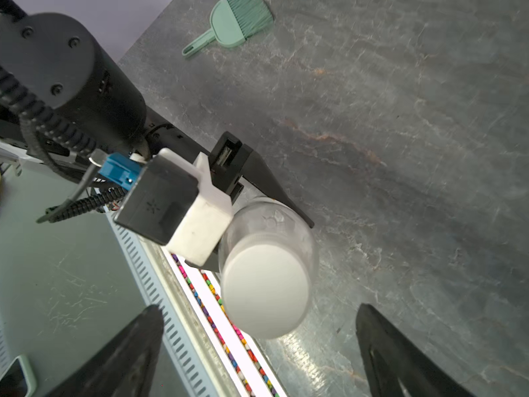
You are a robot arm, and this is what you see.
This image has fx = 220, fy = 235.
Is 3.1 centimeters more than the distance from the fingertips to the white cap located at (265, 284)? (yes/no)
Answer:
Yes.
